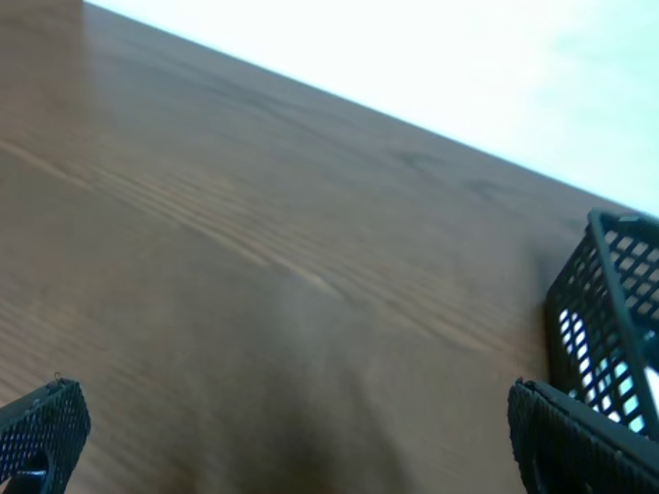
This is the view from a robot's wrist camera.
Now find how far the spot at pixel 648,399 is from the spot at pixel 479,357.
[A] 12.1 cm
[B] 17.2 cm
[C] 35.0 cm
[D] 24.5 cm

[A] 12.1 cm

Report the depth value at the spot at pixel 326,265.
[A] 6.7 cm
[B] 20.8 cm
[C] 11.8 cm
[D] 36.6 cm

[D] 36.6 cm

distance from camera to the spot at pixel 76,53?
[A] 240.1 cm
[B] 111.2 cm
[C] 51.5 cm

[C] 51.5 cm

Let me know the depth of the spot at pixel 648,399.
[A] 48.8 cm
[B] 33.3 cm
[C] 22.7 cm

[C] 22.7 cm

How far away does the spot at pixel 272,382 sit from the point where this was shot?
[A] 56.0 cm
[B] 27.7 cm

[B] 27.7 cm

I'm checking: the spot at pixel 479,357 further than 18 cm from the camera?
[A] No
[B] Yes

[B] Yes

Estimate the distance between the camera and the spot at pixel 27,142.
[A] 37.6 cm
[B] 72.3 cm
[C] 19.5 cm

[A] 37.6 cm

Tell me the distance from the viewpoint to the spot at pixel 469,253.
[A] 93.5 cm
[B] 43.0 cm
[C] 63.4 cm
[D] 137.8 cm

[B] 43.0 cm

